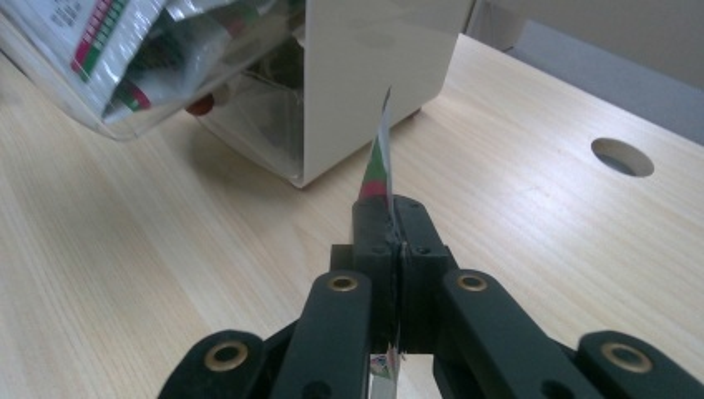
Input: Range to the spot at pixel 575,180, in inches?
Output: Roughly 10.7 in.
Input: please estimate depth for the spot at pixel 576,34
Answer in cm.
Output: Somewhere near 130.3 cm.
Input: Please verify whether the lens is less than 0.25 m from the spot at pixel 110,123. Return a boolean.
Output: true
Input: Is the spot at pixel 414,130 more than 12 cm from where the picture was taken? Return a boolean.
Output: true
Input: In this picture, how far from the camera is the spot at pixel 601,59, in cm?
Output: It's about 191.3 cm away.
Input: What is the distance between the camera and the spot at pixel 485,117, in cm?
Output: It's 31.6 cm away.
